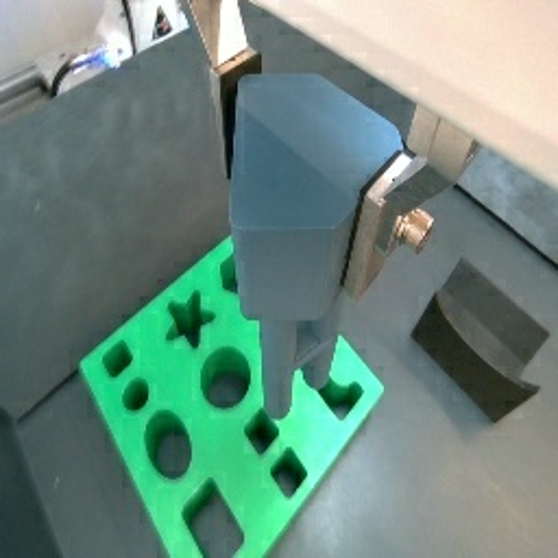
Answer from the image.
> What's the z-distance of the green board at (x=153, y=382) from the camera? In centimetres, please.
Approximately 35.0 centimetres.
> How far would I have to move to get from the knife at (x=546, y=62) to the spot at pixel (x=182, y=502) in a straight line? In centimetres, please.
I don't see a knife.
